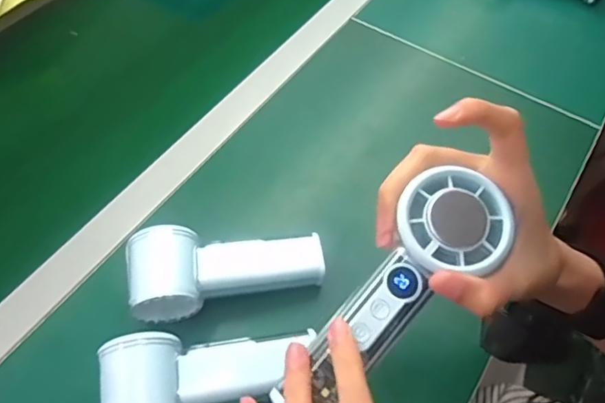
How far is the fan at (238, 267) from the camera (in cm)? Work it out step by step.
Opposite edges: (126, 271), (325, 271)
Physical size ≈ 15.8 cm
Size in the image = 325 − 126 = 199 px
Focal length ≈ 530 px
Distance from the camera = focal length × physical size ÷ size in the image = 530 × 15.8 ÷ 199 = 42.1 cm
